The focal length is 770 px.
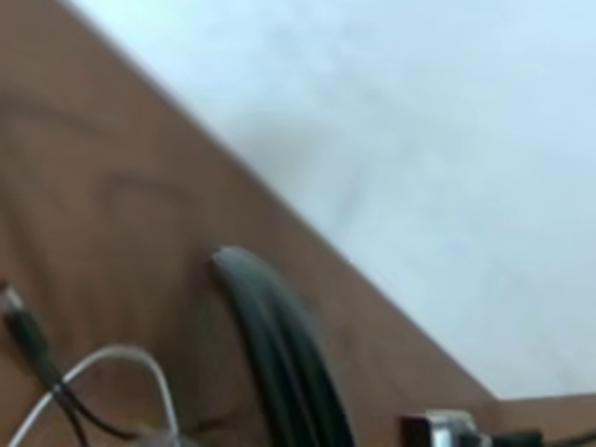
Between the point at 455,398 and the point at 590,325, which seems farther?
the point at 455,398

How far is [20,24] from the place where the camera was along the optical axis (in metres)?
0.489

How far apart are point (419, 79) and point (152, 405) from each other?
0.295 m

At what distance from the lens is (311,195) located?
0.704m

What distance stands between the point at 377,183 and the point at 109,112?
24.1 centimetres

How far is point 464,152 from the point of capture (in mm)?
616

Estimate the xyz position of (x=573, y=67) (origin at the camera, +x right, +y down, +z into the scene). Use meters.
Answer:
(0.188, -0.106, 0.511)

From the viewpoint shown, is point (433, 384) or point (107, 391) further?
point (433, 384)

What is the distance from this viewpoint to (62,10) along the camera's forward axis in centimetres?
52.0

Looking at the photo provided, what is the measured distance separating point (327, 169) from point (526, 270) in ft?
0.838

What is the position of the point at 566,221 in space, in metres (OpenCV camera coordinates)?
(0.246, -0.002, 0.685)

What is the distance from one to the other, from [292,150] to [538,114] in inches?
7.98

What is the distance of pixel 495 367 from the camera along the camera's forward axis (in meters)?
1.020

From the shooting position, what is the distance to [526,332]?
907mm

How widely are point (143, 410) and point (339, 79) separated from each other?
0.882 ft

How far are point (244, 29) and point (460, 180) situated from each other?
9.17 inches

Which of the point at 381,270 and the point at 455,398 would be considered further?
the point at 455,398

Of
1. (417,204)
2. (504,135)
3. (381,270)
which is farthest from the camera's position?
(381,270)

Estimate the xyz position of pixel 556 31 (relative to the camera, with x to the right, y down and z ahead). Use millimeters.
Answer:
(168, -123, 485)

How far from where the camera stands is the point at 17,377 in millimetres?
447

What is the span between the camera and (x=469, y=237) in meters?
0.734

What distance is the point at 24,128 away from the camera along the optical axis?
0.480 meters

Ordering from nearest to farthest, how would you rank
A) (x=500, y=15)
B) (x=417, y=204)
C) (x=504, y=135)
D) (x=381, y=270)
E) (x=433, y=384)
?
1. (x=500, y=15)
2. (x=504, y=135)
3. (x=417, y=204)
4. (x=381, y=270)
5. (x=433, y=384)
